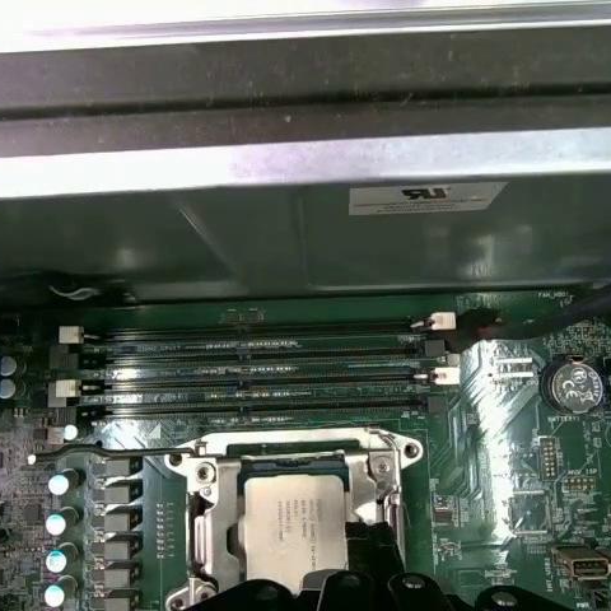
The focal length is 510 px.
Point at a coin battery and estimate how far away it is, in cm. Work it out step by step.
Pixel: (573, 382)
Edges: (539, 385), (603, 385)
Apparent size = 603 - 539 = 64 px
Actual size ≈ 2.4 cm
Distance = focal length × actual size / apparent size = 510 × 2.4 / 64 = 19.1 cm
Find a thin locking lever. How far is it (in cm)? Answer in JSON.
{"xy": [119, 452], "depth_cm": 20.0}
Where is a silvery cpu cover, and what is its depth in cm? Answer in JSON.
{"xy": [206, 516], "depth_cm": 18.9}
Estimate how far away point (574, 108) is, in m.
0.061
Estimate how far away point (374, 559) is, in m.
0.115
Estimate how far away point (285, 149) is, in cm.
6.1
